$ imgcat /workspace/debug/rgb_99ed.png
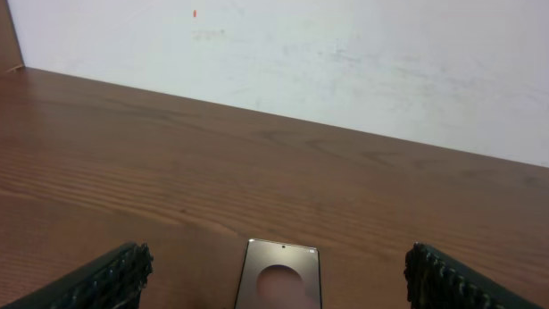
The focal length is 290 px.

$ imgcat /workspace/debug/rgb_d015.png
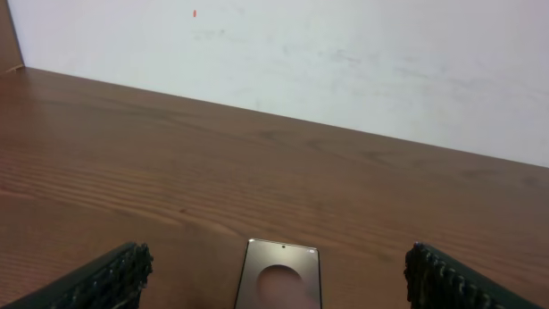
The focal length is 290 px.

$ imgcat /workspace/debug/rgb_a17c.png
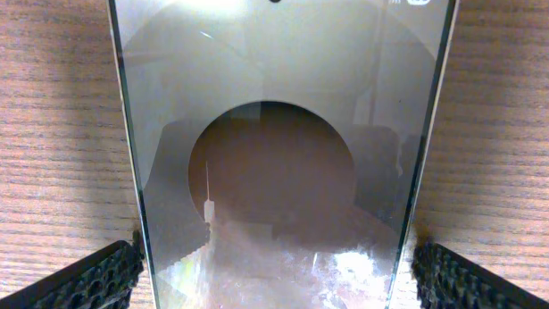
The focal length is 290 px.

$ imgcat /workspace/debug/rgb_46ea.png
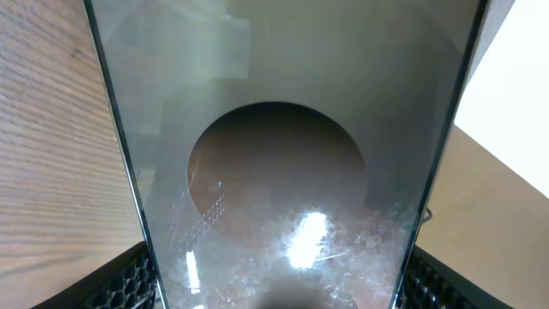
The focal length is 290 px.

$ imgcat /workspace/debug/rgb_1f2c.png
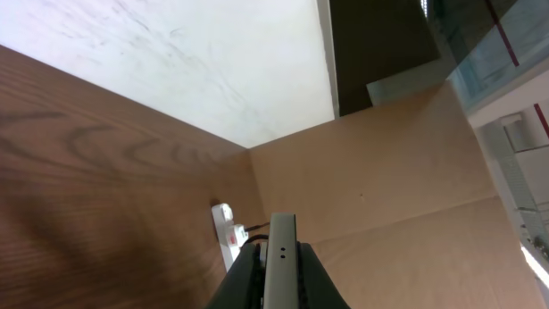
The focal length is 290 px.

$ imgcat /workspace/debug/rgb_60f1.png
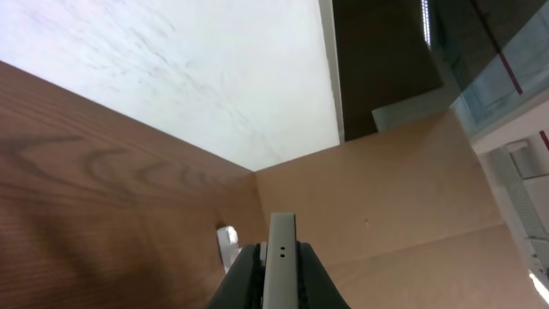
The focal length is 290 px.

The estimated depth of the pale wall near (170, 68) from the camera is 404 millimetres.
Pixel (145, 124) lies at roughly 554 millimetres from the camera.
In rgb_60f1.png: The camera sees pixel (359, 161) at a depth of 1051 millimetres.
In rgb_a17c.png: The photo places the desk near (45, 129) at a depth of 87 millimetres.
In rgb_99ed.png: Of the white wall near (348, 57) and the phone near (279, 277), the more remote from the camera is the white wall.
